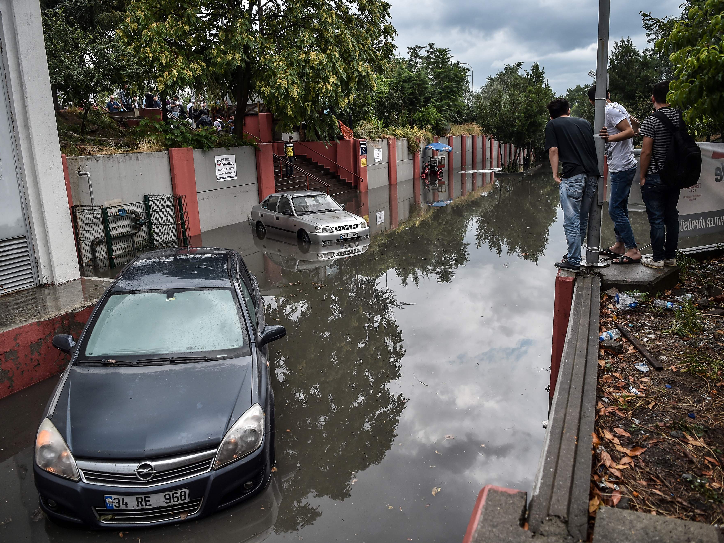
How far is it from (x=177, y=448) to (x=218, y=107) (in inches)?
1062

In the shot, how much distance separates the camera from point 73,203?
12.4 metres

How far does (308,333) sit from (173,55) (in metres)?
11.2

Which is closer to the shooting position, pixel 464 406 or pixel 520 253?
pixel 464 406

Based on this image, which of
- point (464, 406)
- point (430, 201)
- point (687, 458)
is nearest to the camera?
point (687, 458)

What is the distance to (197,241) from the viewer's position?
15504 mm

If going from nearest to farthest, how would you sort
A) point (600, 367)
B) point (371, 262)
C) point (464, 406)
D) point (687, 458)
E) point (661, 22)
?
point (687, 458), point (600, 367), point (464, 406), point (661, 22), point (371, 262)

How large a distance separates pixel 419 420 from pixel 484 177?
102 ft

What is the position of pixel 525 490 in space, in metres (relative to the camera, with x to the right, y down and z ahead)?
(1.19, 1.60, 4.08)

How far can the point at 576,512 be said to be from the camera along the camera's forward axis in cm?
274

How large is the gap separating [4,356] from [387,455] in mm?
4307

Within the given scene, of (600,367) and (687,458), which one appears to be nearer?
(687,458)

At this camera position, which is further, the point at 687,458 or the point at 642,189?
the point at 642,189

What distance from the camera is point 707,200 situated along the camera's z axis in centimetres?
765

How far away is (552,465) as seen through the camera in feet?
10.2

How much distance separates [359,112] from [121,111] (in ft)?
35.1

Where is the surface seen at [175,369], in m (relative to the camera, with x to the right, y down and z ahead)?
(-1.47, 0.78, 4.46)

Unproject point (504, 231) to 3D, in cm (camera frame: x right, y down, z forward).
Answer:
(398, -111, 1561)

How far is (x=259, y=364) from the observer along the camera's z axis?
465 cm

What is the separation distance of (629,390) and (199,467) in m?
3.16

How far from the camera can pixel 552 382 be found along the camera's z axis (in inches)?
225

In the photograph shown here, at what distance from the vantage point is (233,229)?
17.6m

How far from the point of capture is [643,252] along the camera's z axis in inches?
414
